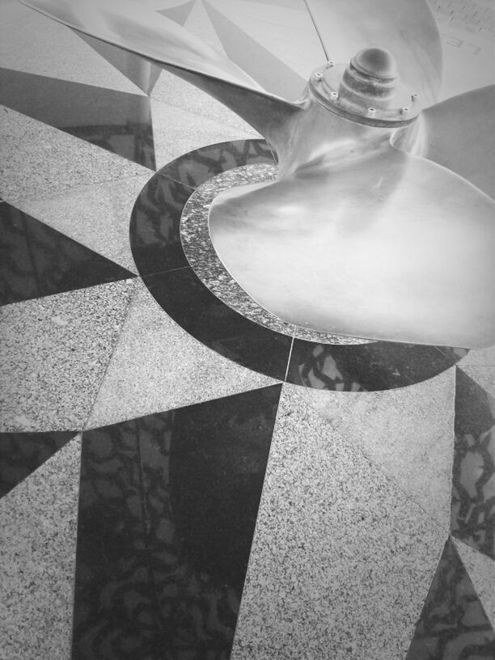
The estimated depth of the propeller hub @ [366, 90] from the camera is 270 centimetres.
